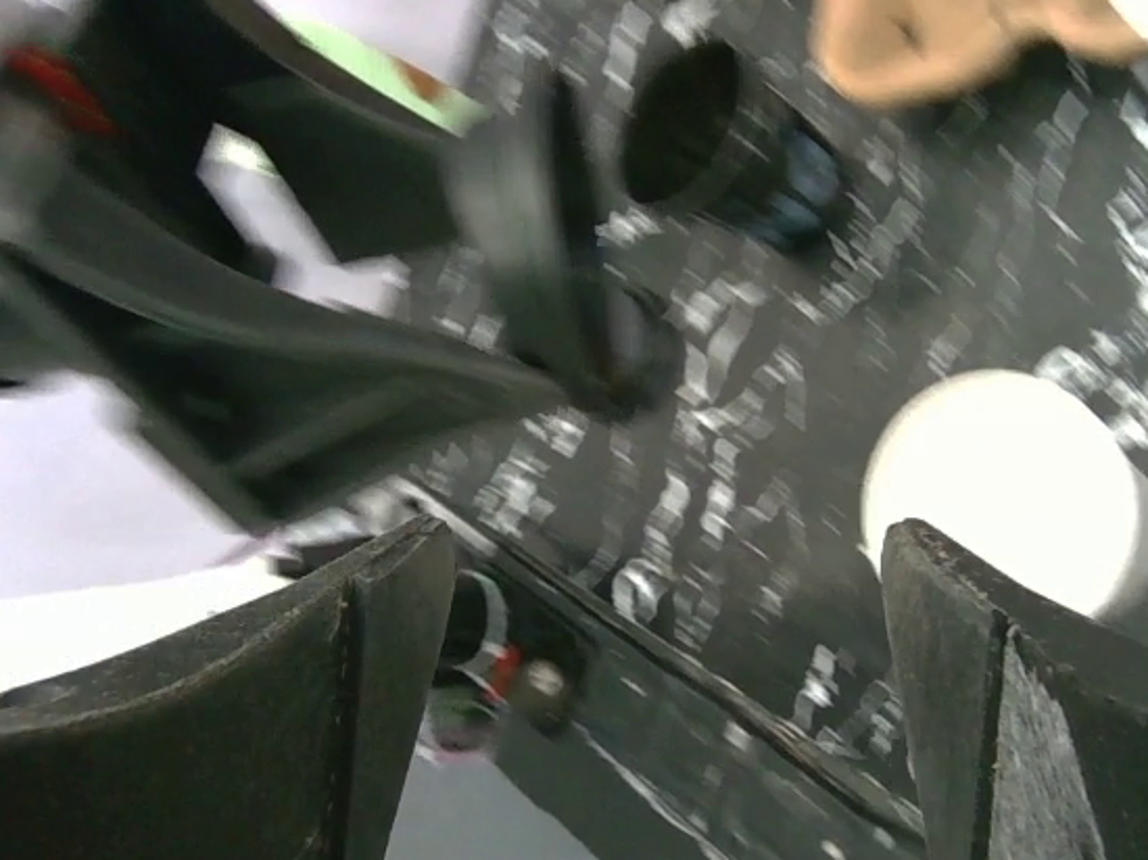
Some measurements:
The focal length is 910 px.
The side of the image the white cup at (998, 464) must move toward to reach the dark cup at (729, 161) is the left.
the on-screen vertical direction for getting the white cup at (998, 464) to the dark cup at (729, 161) is up
